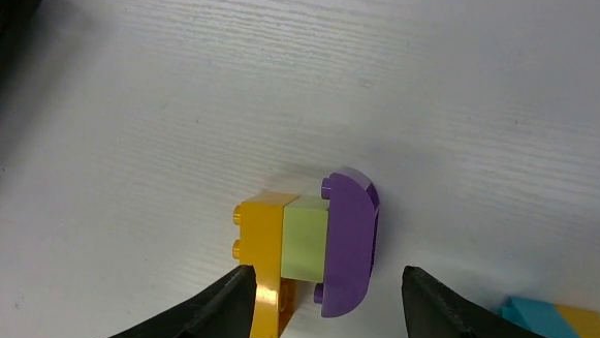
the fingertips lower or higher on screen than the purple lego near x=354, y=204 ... lower
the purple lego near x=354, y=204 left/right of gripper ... right
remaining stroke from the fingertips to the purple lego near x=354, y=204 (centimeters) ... 3.1
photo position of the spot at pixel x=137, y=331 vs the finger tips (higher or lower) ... lower
